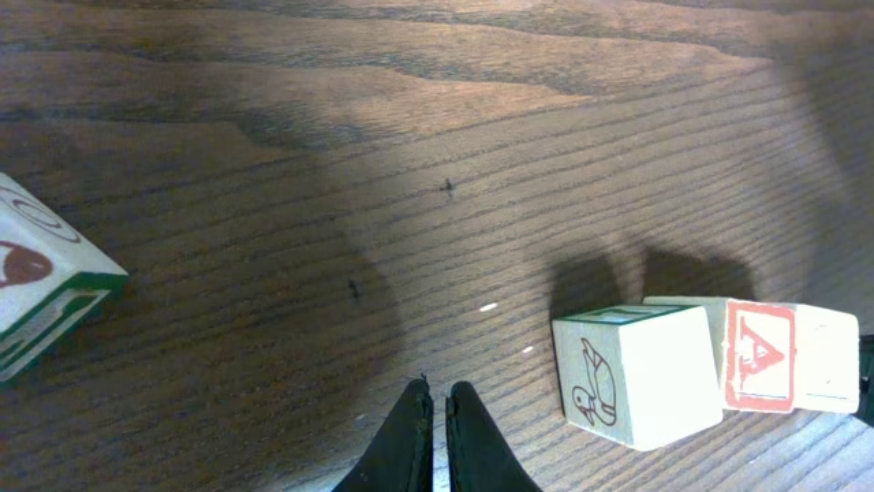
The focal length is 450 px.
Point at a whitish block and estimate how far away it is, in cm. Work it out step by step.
Location: (784, 343)
Endpoints: (748, 410), (754, 302)
Apparent size = √((754 − 748)² + (410 − 302)²) = 108 px
True size ≈ 3.0 cm
Distance from the camera = focal length × true size / apparent size = 450 × 3.0 / 108 = 12.5 cm
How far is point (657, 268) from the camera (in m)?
0.152
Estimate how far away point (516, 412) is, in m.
0.127
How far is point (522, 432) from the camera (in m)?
0.127
